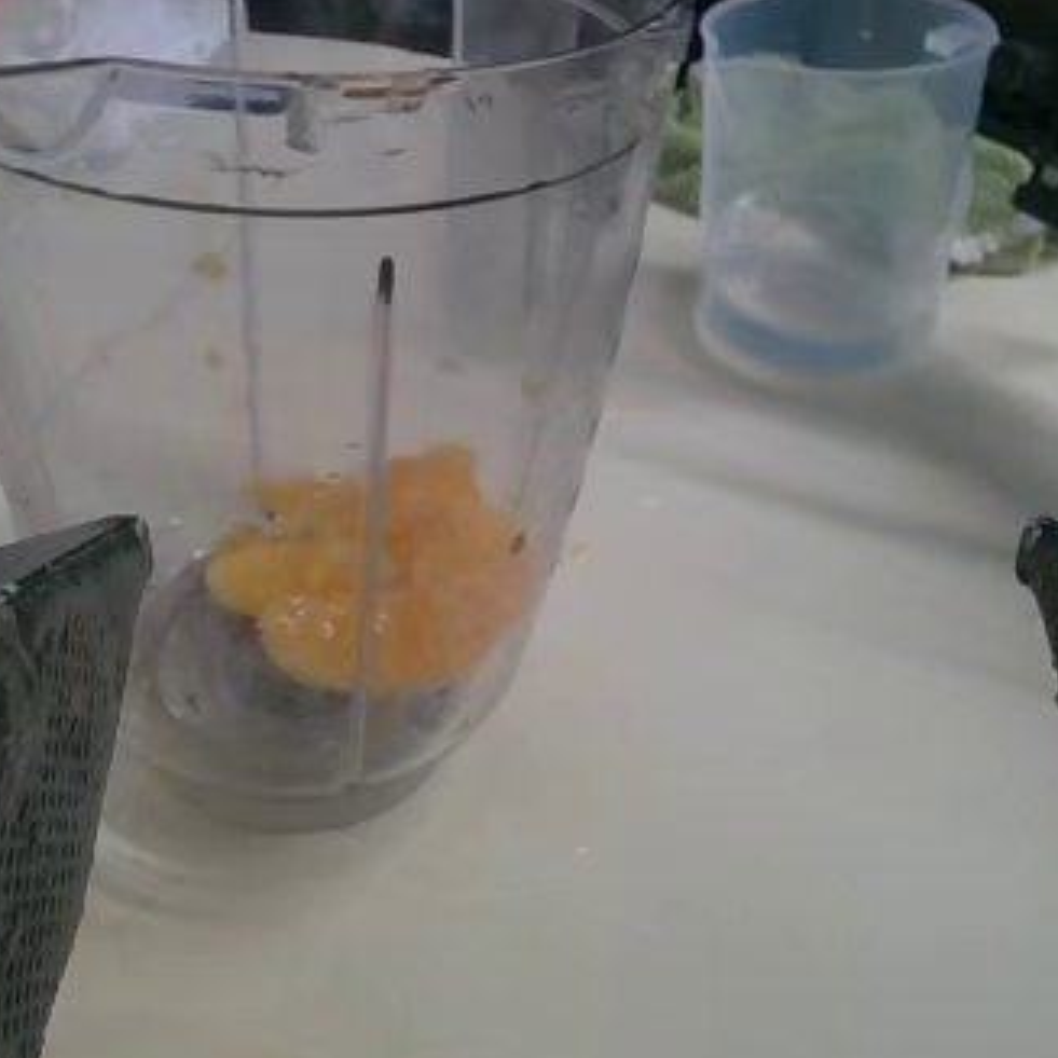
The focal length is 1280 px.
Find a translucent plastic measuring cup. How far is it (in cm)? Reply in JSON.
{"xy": [846, 85], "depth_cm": 37.1}
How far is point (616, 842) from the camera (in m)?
0.278
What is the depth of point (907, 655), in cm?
33.2
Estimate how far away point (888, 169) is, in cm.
38.8
